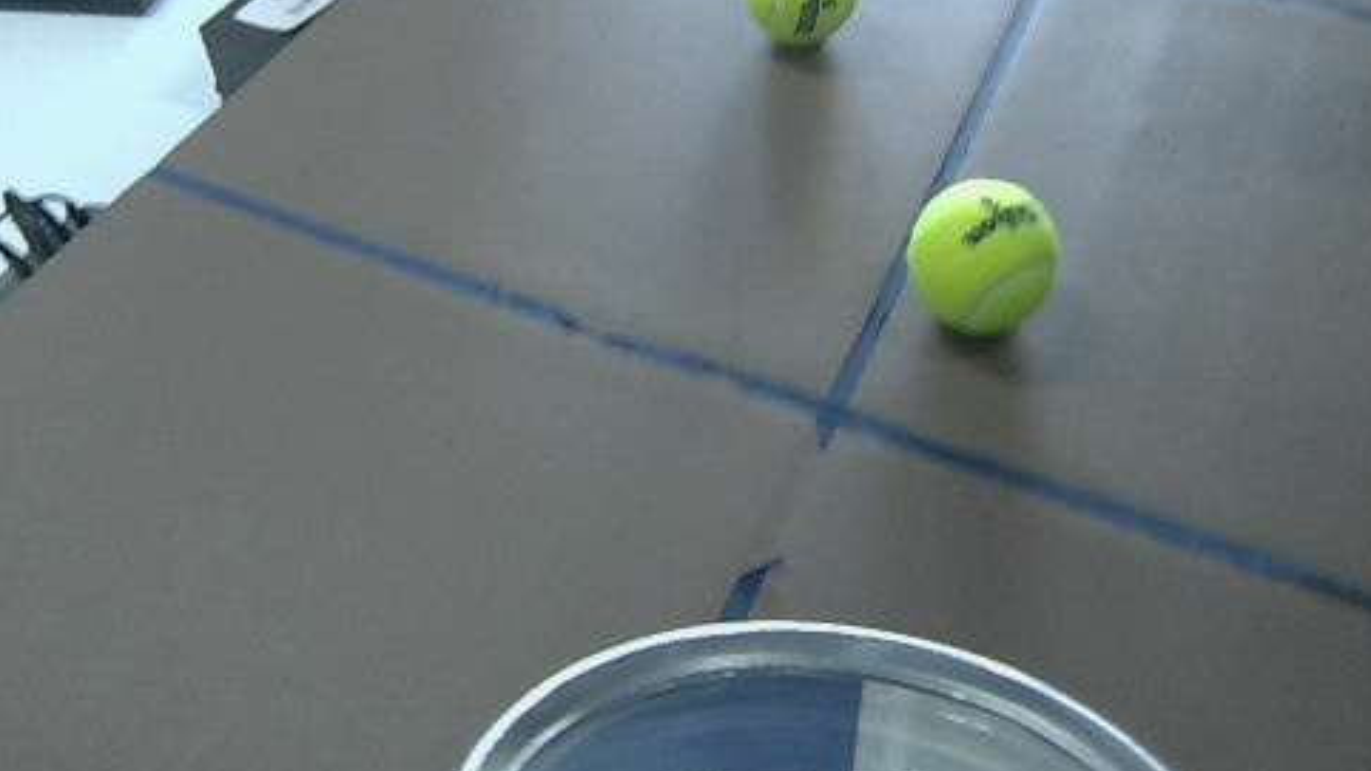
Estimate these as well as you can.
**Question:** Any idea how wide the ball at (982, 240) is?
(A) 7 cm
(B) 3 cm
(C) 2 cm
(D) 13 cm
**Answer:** (A) 7 cm

